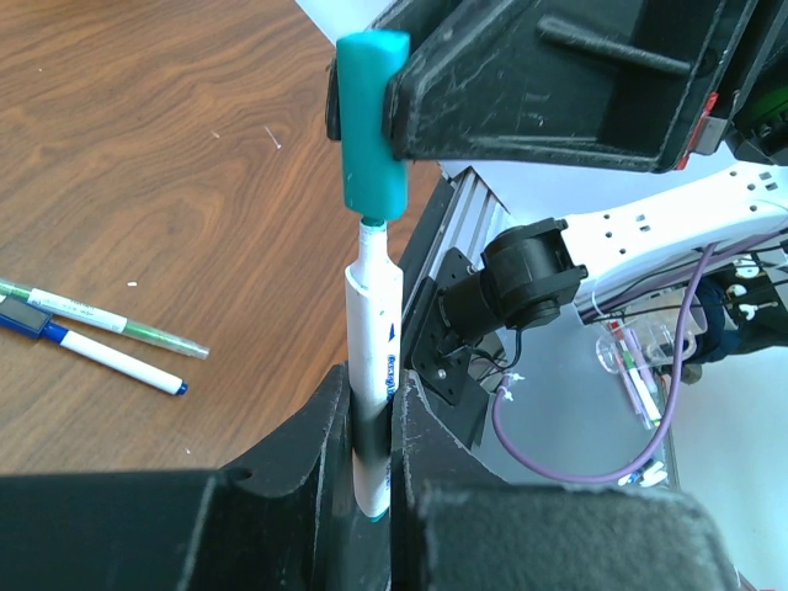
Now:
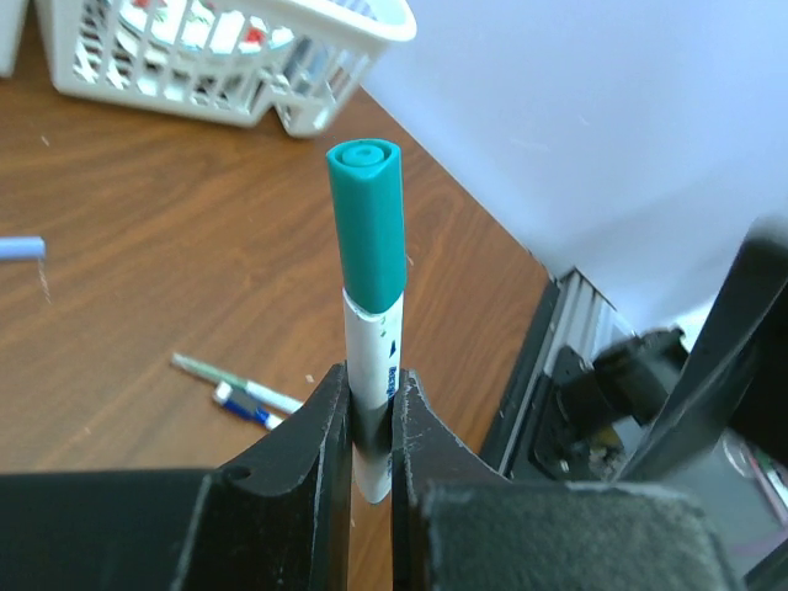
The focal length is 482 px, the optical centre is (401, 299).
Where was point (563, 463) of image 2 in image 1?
[440, 370]
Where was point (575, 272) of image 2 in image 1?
[470, 171]
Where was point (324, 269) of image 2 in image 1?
[158, 146]
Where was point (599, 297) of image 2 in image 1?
[492, 198]
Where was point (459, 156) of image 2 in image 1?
[348, 26]
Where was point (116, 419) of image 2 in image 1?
out of view
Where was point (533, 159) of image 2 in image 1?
hidden
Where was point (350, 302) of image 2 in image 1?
moved
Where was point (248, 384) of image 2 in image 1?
[33, 293]
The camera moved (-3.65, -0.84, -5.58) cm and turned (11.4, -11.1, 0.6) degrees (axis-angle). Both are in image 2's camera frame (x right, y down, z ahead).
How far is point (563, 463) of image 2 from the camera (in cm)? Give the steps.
Match in image 1: (440, 370)
Lens distortion: small
Without the rotation = (440, 370) rotated by (-11.4, 11.1, -0.6) degrees = (543, 476)
Parallax in x = 543 - 563 = -20 px
Pixels from centre = 543 - 401 = 142 px
Depth = (focal length * move right - pixels from centre * move ahead) / parallax = (482 * (-3.65) - 142 * (-5.58)) / (-20) = (-1759.3 - (-792.36)) / (-20) = -966.94 / (-20) = 48.3 cm
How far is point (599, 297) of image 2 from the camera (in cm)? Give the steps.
Match in image 1: (492, 198)
Lens distortion: small
Without the rotation = (492, 198) rotated by (-11.4, 11.1, -0.6) degrees = (590, 291)
Parallax in x = 590 - 599 = -9 px, too small to triangulate
Depth ~ 77.2 cm
